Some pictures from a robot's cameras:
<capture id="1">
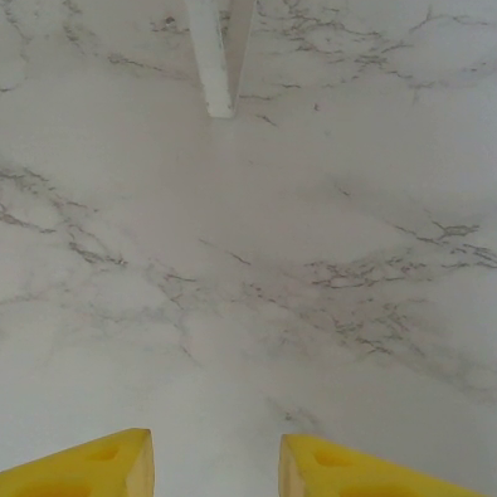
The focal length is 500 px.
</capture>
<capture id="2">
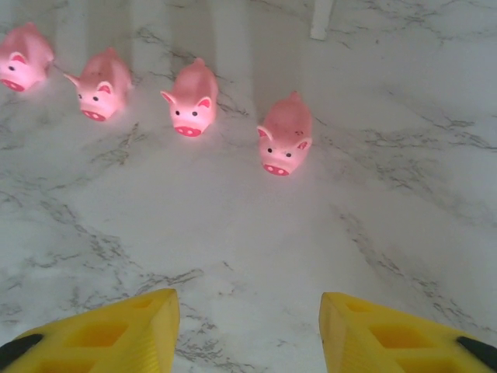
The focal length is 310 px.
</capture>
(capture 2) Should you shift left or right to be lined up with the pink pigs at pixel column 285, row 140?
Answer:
Right.
